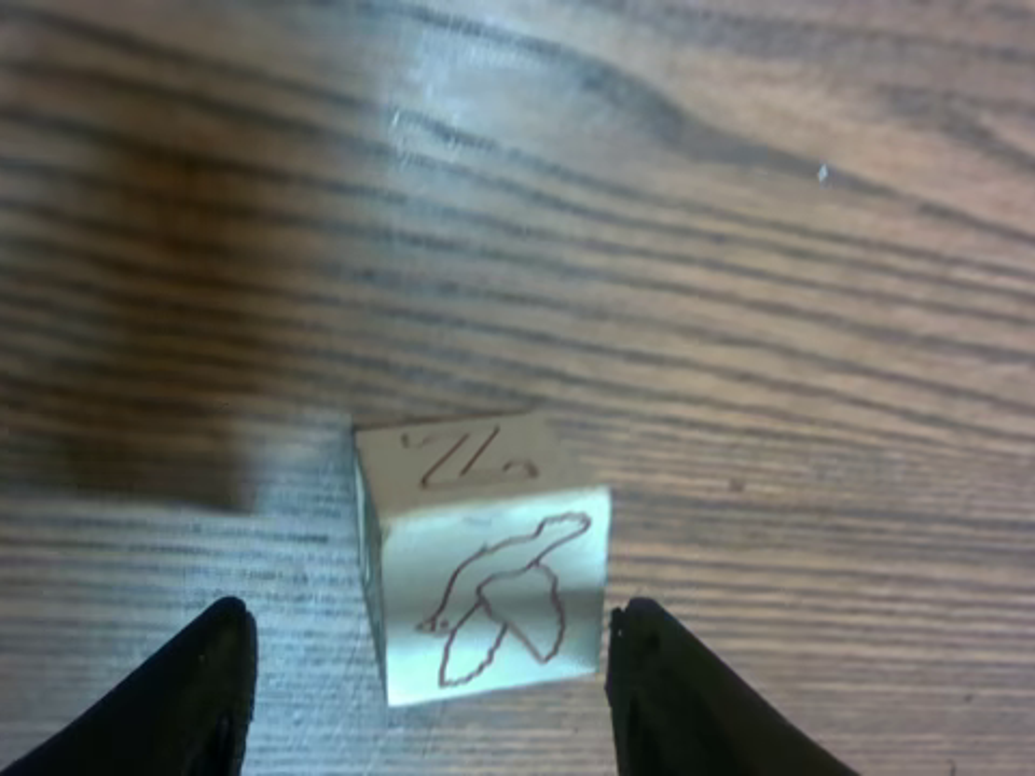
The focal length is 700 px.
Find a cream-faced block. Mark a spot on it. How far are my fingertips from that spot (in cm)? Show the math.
Where the fingertips would meet: at (418, 637), depth: about 9.5 cm
Cream-faced block: at (481, 505), depth: about 8.7 cm
Forward = object depth - fingertip depth = 8.7 - 9.5 = -0.8 cm
Right of the fingertips: about 0.8 cm
Down from the fingertips: about -1.9 cm
Distance = sqrt(forward^2 + right^2 + down^2) = sqrt((-0.8)^2 + 0.8^2 + (-1.9)^2) = 2.2 cm
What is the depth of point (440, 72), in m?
0.099
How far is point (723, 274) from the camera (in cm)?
11.7
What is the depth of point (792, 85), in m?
0.110
